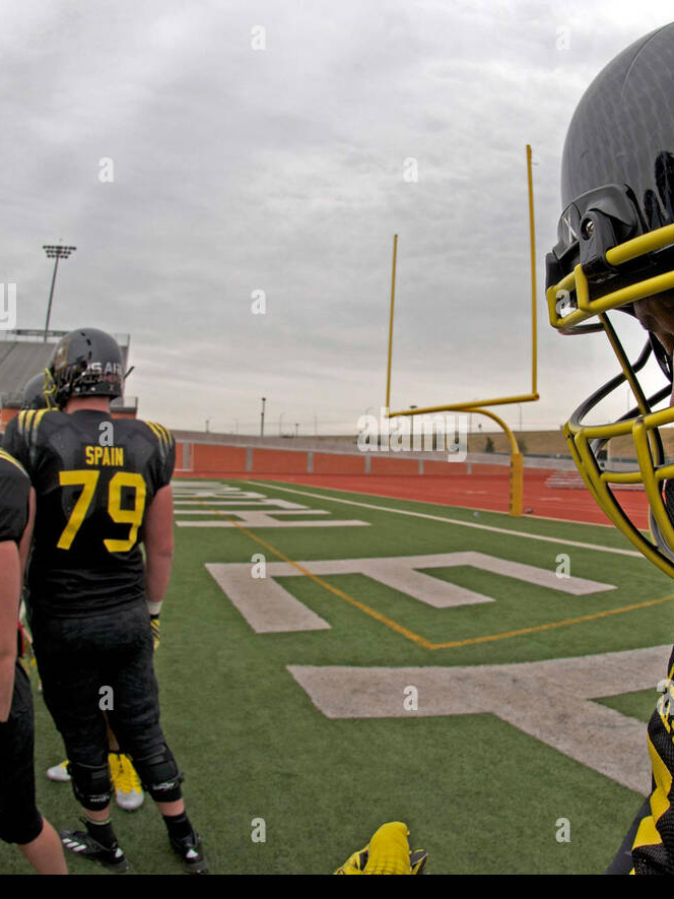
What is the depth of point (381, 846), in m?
1.213
